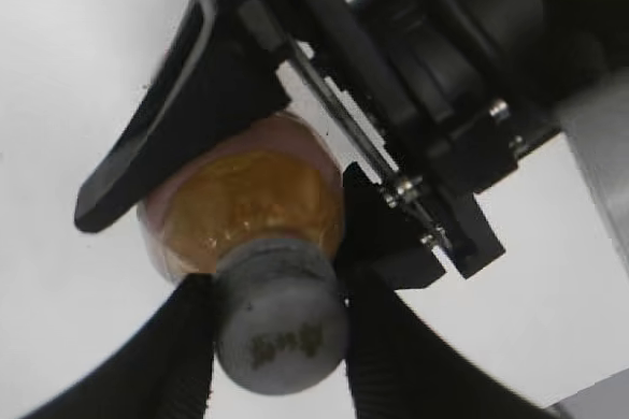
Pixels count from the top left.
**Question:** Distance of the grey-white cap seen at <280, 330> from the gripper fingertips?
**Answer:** 1.8 cm

